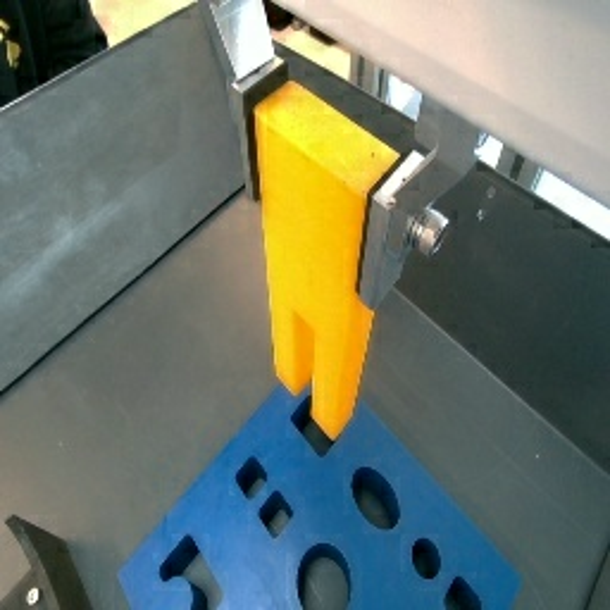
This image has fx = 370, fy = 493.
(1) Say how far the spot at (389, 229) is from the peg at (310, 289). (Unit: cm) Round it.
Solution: 6
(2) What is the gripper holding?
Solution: It is holding a yellow-orange block with two prongs at its lower end.
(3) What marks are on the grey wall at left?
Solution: It has faint, pale smudges.
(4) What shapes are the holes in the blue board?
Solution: Round, square and other shapes
